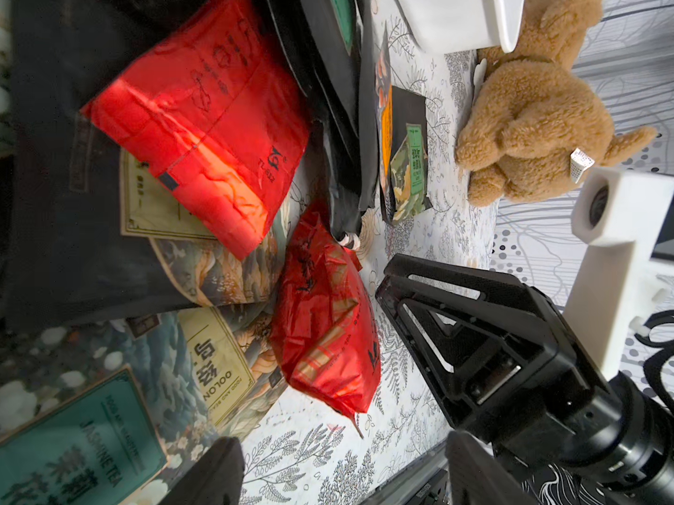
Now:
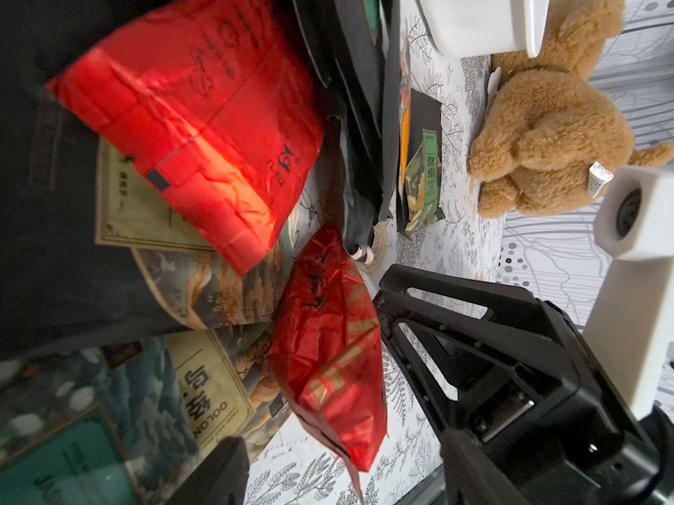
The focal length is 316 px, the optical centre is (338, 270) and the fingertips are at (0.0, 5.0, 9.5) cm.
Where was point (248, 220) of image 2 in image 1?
[244, 212]
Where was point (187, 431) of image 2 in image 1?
[197, 394]
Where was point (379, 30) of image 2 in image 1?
[354, 40]
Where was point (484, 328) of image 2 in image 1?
[478, 306]
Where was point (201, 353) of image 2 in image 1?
[208, 328]
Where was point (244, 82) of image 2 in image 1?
[237, 96]
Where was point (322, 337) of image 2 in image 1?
[313, 316]
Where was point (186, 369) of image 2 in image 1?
[195, 342]
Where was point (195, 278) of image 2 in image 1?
[201, 263]
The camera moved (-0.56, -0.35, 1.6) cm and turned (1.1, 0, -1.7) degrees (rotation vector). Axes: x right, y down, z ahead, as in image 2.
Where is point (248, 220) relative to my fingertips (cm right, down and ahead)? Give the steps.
In image 1: (244, 212)
Lens distortion: small
With the camera's turn undone = (244, 212) rotated by (-1.1, 0, 1.7) degrees = (246, 215)
Disparity in y = 215 − 220 = -5 px, too small to triangulate
Estimated depth ≈ 8.4 cm
Right of the camera = (x − centre x) × depth / focal length = (248 − 338) × 8.4 / 316 = -2.4 cm
Down from the camera = (y − centre y) × depth / focal length = (220 − 270) × 8.4 / 316 = -1.3 cm
From the fingertips = (right, down, depth) − fingertips = (-2.4, -1.3, 8.4) − (0.0, 5.0, 9.5) = (-2.4, -6.3, -1.1) cm
Is that point where the fingertips would close? no
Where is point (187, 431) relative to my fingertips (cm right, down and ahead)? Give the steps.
In image 1: (197, 394)
Lens distortion: small
With the camera's turn undone = (197, 394) rotated by (-1.1, 0, 1.7) degrees = (192, 397)
Disparity in y = 397 − 431 = -34 px
Pixels from centre = 397 − 270 = 127 px
Depth = (focal length × move down − pixels from centre × move ahead) / disparity = (316 × (-0.35) − 127 × 1.6) / (-34) = (-110.6 − 203.2) / (-34) = -313.8 / (-34) = 9.2 cm
Right of the camera ≈ -4.5 cm
Down from the camera ≈ 4.4 cm
From the fingertips = (right, down, depth) − fingertips = (-4.5, 4.4, 9.2) − (0.0, 5.0, 9.5) = (-4.5, -0.6, -0.3) cm
Is that point where the fingertips would close? maybe
